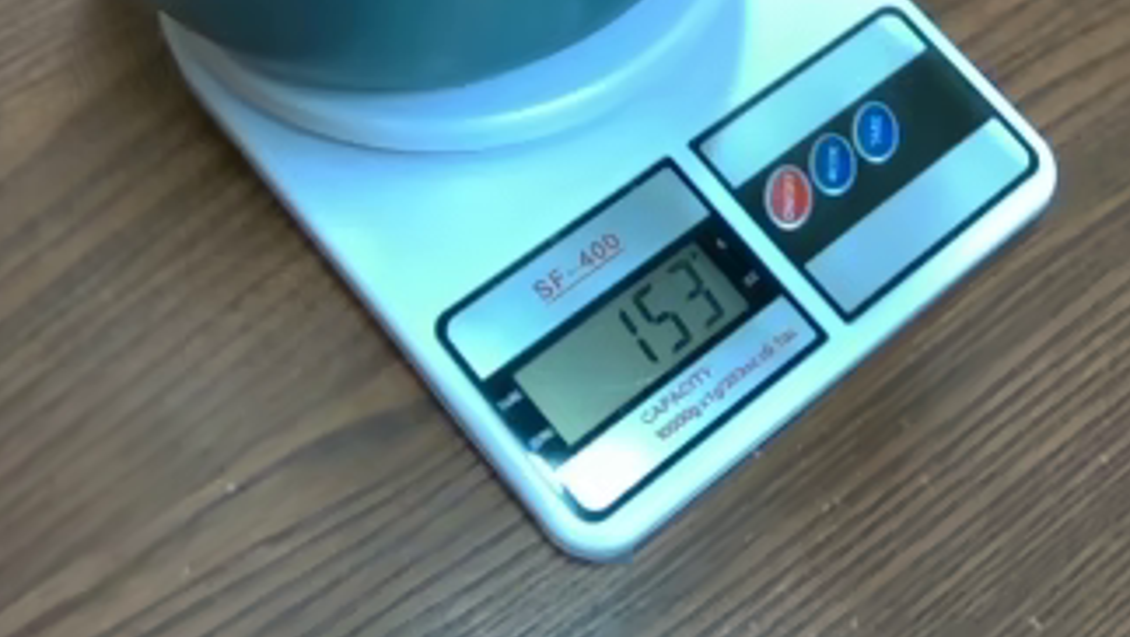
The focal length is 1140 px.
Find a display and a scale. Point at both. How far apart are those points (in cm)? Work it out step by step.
Display: pixel (676, 306), depth ≈ 24.9 cm
Scale: pixel (638, 232), depth ≈ 25.4 cm
Gap across the image ≈ 1.8 cm
Depth gap = 25.4 − 24.9 = 0.5 cm
Total distance = √(gap across the image² + depth gap²) = √(1.8² + 0.5²) = 1.9 cm
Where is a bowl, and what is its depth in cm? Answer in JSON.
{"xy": [418, 15], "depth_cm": 19.9}
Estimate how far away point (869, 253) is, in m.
0.259
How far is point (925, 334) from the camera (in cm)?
26.9
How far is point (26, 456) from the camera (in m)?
0.249
